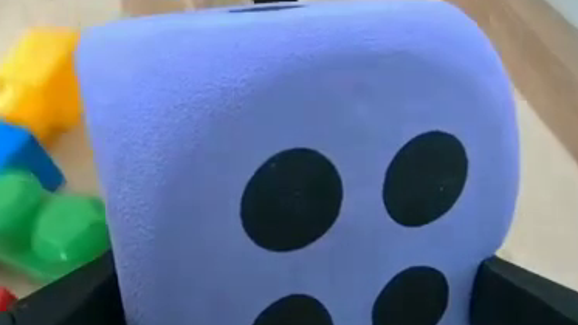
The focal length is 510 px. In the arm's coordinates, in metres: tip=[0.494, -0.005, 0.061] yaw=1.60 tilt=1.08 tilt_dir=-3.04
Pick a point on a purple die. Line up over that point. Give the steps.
Purple die: pixel (304, 124)
Spot straight below the gripper: (305, 269)
Offset right in the picture ≈ 0.003 m
Offset up in the picture ≈ -0.001 m
Picture right, in the arm's axes = (cos(yaw), sin(yaw)) = (cos(1.60), sin(1.60)) = (-0.029, 1.000)
Picture up, in the arm's axes = (-sin(yaw), cos(yaw)) = (-1.000, -0.029)
Move = offset right * picture right + offset up * picture up = 0.003 * (-0.029, 1.000) + (-0.001) * (-1.000, -0.029) = (0.001, 0.003) m
Target = tip + move = (0.494, -0.005) + (0.001, 0.003) = (0.495, -0.002) m
Distance to move = sqrt(0.001^2 + 0.003^2) = 0.003 m
Lined up to begin with (within 0.02 m)? 0.003 < 0.02, so yes
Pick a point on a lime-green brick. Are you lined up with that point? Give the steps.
Lime-green brick: pixel (42, 234)
Spot straight below the gripper: (305, 269)
Offset right in the picture ≈ -0.085 m
Offset up in the picture ≈ 0.036 m
Picture right, in the arm's axes = (cos(yaw), sin(yaw)) = (cos(1.60), sin(1.60)) = (-0.029, 1.000)
Picture up, in the arm's axes = (-sin(yaw), cos(yaw)) = (-1.000, -0.029)
Move = offset right * picture right + offset up * picture up = -0.085 * (-0.029, 1.000) + 0.036 * (-1.000, -0.029) = (-0.034, -0.086) m
Target = tip + move = (0.494, -0.005) + (-0.034, -0.086) = (0.460, -0.091) m
Distance to move = sqrt((-0.034)^2 + (-0.086)^2) = 0.092 m
Lined up (within 0.02 m)? 0.092 >= 0.02, so no
